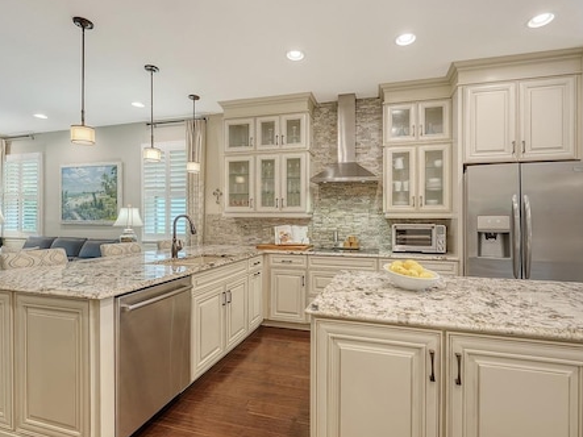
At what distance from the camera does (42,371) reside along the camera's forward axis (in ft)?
5.61

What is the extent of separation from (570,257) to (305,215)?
8.85ft

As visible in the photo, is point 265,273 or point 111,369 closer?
point 111,369

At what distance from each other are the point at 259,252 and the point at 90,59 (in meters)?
2.63

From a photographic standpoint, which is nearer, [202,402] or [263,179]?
[202,402]

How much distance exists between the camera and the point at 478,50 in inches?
111

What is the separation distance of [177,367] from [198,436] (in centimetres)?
46

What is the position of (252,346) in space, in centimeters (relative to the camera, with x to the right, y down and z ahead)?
(-41, 134, 324)

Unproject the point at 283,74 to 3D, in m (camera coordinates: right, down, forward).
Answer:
(-0.08, -1.58, 3.39)

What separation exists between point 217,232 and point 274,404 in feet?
9.58

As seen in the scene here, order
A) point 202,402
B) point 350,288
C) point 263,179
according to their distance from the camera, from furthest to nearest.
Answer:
point 263,179 > point 202,402 > point 350,288

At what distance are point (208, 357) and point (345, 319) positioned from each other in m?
1.74

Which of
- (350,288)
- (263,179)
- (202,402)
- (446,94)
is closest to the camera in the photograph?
(350,288)

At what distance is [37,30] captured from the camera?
265 cm

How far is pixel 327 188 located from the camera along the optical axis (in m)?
4.25

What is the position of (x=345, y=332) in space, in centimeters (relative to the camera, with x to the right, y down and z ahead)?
(23, 48, 128)

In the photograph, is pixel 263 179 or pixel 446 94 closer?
pixel 446 94

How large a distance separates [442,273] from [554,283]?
4.76 feet

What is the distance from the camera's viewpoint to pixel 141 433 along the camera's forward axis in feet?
6.29

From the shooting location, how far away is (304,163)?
3994 mm

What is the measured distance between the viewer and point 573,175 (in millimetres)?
2631

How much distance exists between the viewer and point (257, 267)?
11.8 feet

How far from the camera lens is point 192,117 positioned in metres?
4.78
